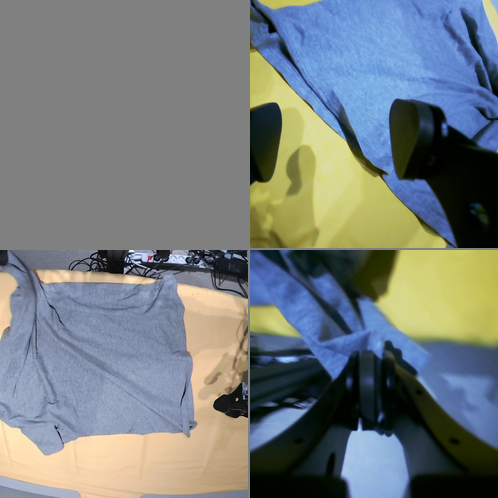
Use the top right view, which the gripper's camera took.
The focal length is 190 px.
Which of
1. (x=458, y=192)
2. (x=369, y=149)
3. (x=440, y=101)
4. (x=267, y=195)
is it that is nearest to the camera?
(x=458, y=192)

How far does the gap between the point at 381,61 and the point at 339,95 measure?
8.4cm

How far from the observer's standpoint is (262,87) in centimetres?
16.2

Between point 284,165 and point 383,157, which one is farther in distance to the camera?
point 383,157

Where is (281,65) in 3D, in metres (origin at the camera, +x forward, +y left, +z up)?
(0.174, 0.091, 0.059)

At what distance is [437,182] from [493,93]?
442 millimetres

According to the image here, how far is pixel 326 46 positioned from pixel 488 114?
0.35m

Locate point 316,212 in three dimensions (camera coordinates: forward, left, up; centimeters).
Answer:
(17.3, 5.6, -8.5)

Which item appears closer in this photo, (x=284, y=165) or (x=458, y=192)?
(x=458, y=192)

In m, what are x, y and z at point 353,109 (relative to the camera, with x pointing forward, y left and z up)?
(0.213, 0.024, 0.016)

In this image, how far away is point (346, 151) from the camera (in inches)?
8.04

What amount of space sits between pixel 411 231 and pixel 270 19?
0.29m

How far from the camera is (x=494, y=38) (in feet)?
1.48

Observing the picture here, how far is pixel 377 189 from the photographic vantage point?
0.739 feet

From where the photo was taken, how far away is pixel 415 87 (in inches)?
11.57

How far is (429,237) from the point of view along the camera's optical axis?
278 mm

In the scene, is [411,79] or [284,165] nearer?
[284,165]

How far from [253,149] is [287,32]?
144mm

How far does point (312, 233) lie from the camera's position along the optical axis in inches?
6.61

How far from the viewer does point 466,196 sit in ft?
0.23

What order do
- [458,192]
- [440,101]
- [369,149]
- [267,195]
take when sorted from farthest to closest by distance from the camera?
1. [440,101]
2. [369,149]
3. [267,195]
4. [458,192]

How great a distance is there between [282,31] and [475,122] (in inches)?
14.27

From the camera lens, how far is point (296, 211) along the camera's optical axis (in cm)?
16.2
